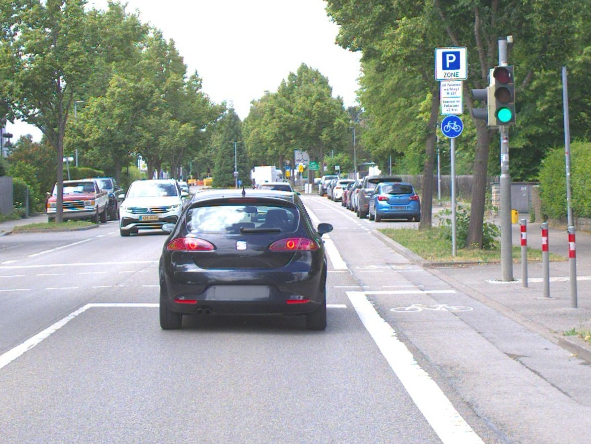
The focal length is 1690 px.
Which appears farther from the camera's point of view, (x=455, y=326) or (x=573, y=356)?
(x=455, y=326)

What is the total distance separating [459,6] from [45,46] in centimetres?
2962

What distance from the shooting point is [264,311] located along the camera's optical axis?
643 inches

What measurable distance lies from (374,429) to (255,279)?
577cm

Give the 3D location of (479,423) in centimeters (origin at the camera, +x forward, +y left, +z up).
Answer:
(1103, -120, -130)

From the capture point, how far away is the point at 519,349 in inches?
622

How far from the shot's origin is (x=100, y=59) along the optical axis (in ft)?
205

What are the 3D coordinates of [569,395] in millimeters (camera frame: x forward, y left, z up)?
(12315, -1981, -1251)

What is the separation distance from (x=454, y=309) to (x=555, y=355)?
5.48 metres

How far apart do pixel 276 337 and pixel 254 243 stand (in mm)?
1081

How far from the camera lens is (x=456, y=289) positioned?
968 inches

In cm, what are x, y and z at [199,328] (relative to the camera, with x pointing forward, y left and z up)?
(1793, 101, -112)

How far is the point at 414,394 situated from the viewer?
40.8 feet

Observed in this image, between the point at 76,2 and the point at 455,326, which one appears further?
the point at 76,2

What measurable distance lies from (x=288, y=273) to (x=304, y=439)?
20.1 ft

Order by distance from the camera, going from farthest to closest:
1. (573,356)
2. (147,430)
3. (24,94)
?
(24,94)
(573,356)
(147,430)

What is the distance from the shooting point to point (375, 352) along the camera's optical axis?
1556cm

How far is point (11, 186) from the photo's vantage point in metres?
70.7

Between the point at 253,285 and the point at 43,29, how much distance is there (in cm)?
4778

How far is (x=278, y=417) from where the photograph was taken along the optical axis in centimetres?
1111

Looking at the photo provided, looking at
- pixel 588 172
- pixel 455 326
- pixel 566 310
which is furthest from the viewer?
pixel 588 172

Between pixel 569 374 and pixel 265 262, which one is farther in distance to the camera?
pixel 265 262

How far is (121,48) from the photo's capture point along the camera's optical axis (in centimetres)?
6262
